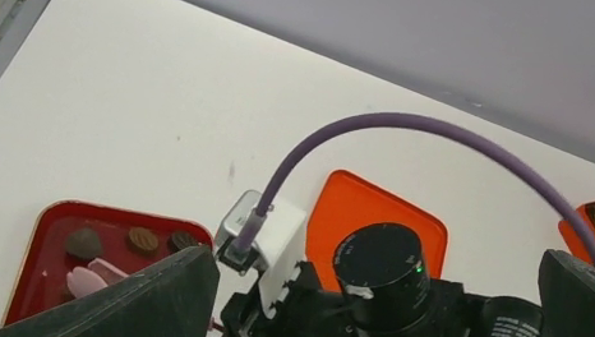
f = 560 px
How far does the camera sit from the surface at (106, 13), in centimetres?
I'd estimate 78.1 cm.

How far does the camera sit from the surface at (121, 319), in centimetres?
I'd estimate 10.4 cm.

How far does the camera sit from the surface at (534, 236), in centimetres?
I'd estimate 81.7 cm.

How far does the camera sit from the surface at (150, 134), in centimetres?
I'd estimate 69.6 cm.

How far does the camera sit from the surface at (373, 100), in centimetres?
I'd estimate 86.7 cm.

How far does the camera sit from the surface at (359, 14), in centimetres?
I'd estimate 83.4 cm.

